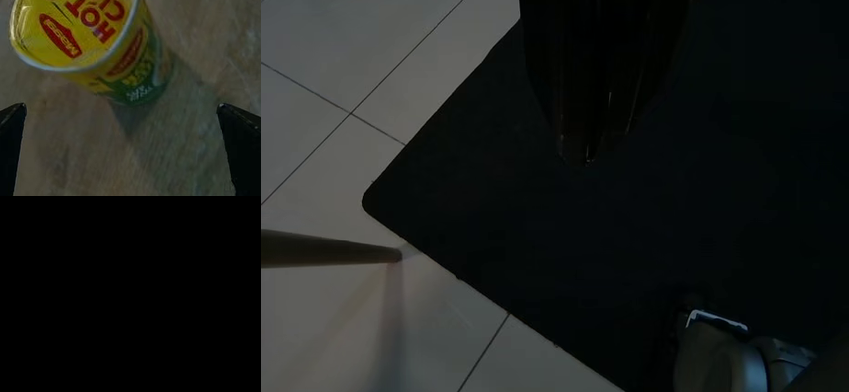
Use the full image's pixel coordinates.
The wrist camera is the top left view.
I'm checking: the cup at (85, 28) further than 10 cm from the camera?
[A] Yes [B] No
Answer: A
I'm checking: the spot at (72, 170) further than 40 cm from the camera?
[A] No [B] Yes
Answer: A
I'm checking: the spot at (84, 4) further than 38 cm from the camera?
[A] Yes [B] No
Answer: B
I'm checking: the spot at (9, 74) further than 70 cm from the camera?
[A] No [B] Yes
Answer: A
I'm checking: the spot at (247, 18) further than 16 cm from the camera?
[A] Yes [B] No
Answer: A
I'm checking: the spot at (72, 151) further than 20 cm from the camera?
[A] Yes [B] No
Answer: A
